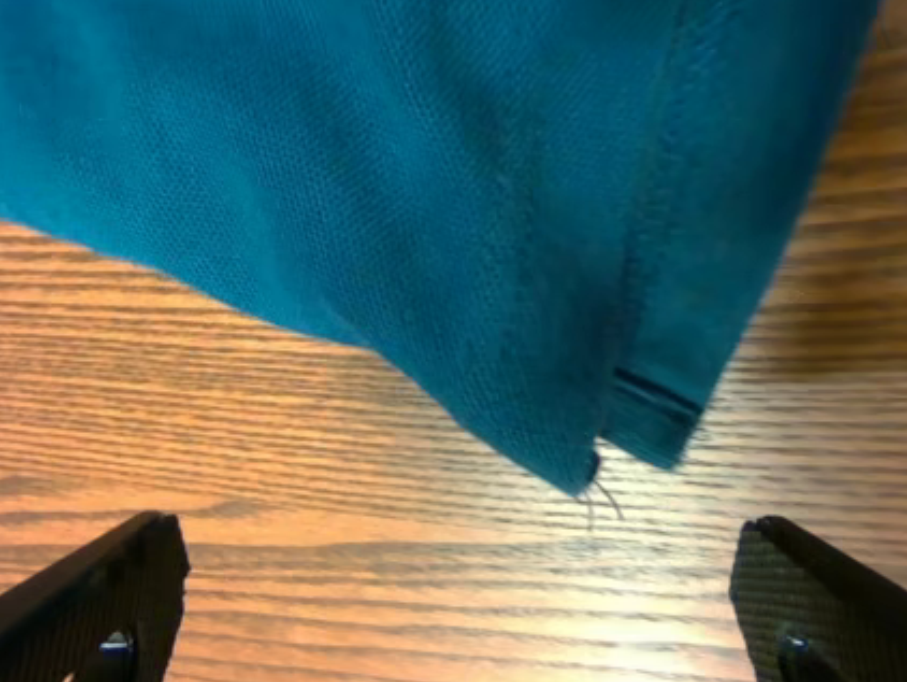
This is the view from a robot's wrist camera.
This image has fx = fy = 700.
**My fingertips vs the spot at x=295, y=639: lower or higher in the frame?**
higher

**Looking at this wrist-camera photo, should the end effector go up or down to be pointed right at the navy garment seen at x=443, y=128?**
up

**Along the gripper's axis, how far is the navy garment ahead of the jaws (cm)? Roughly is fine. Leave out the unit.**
3

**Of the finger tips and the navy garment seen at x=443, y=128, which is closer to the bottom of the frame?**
the finger tips

